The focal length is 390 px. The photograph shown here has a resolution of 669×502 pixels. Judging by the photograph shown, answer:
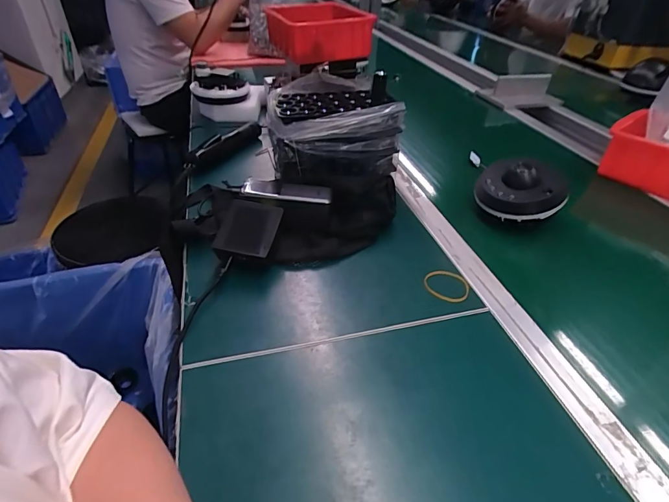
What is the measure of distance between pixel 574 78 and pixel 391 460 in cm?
150.2

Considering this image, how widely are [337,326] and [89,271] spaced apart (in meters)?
0.536

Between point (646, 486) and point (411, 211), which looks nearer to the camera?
point (646, 486)

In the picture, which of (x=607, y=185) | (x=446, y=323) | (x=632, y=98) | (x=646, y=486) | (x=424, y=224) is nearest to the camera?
(x=646, y=486)

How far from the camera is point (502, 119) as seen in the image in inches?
45.42

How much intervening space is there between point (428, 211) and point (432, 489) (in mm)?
414

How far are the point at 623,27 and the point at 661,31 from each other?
14.9 centimetres

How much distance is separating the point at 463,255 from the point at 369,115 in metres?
0.249

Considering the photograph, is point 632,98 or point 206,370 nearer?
point 206,370

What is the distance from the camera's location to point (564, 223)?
2.894 feet

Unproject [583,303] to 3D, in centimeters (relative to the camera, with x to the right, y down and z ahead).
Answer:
(58.8, 12.3, 92.0)

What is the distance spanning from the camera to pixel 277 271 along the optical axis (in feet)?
1.684

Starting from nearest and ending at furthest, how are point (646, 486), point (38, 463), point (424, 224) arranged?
1. point (38, 463)
2. point (646, 486)
3. point (424, 224)

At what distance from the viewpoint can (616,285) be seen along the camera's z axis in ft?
2.815

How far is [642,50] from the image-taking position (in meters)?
1.368

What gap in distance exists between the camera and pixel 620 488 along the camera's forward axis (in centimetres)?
31.8

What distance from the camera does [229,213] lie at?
0.513 m

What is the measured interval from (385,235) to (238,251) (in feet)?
0.699

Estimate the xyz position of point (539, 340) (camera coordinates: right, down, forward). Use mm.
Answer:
(225, 98, 428)

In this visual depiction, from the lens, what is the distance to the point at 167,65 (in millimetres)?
1345

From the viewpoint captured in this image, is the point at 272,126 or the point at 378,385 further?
the point at 272,126

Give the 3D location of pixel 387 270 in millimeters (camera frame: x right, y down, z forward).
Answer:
(69, 26, 510)

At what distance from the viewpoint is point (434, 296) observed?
47.8 centimetres
